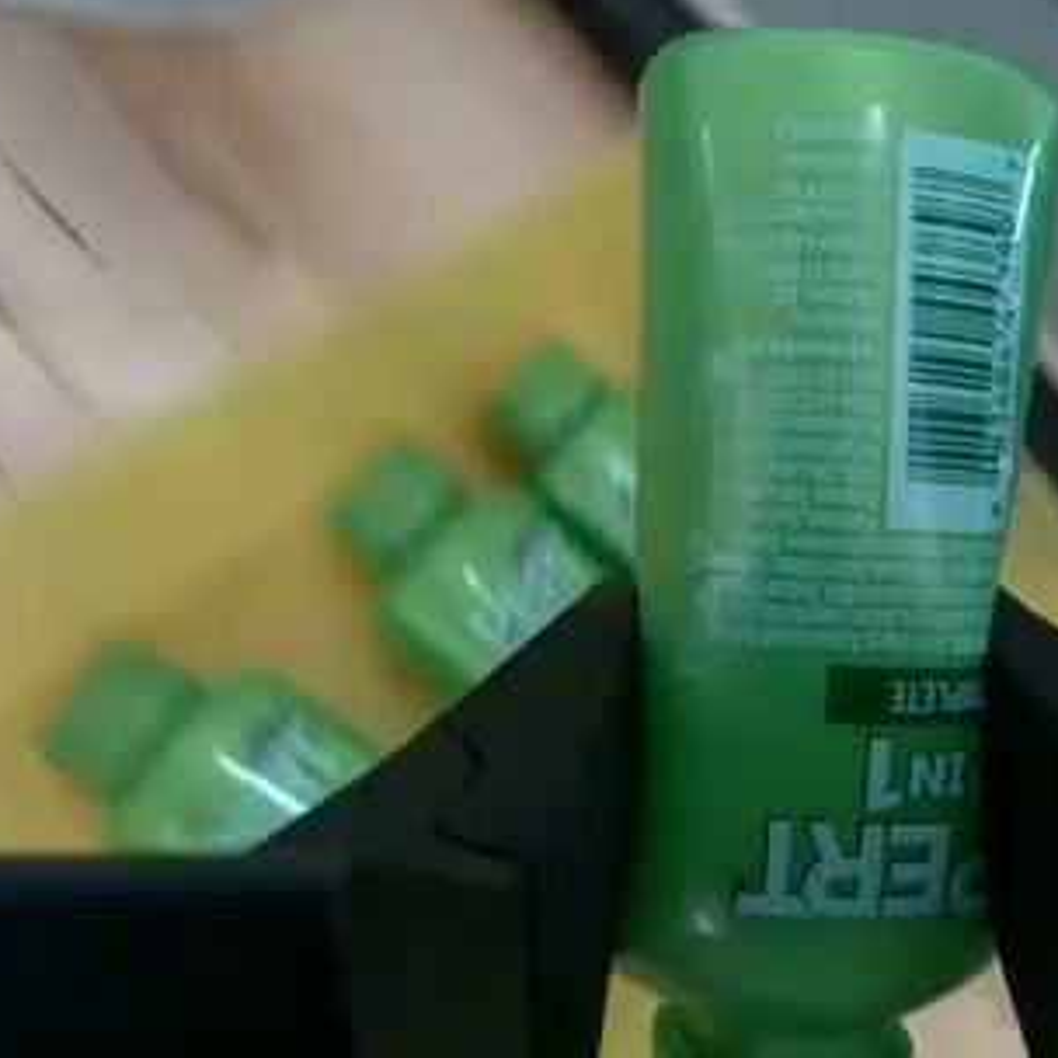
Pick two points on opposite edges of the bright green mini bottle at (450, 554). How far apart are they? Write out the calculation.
True size ≈ 3.4 cm
Opposite edges: (384, 621), (514, 491)
Size in pixels = √((514 - 384)² + (621 - 491)²) = 184 px
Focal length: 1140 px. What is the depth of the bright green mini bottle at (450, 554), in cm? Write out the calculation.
Depth = focal length · true size / size in pixels = 1140 · 3.4 / 184 = 21.1 cm
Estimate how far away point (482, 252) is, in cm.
25.8
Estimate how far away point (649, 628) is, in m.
0.090
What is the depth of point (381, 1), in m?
0.273
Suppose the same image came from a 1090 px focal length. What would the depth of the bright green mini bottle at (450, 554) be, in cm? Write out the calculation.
Depth = focal length · true size / size in pixels = 1090 · 3.4 / 184 = 20.1 cm
